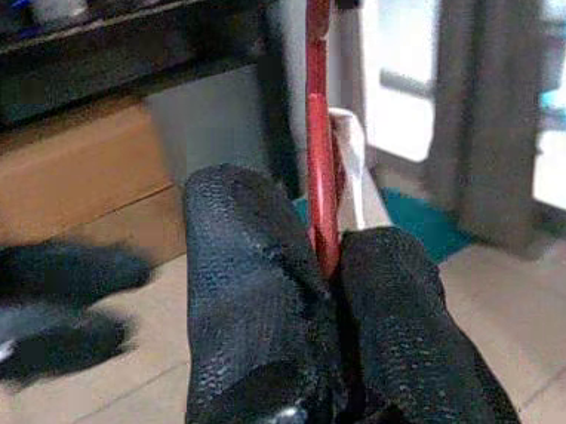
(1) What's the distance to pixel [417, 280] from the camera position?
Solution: 7.7 cm
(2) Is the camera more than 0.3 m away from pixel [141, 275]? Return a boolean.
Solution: false
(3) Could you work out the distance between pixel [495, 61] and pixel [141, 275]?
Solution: 105.2 cm
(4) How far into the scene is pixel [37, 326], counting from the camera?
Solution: 20.2 cm
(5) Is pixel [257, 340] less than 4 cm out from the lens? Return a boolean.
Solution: false
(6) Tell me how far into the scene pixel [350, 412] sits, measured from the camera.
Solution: 6.4 cm
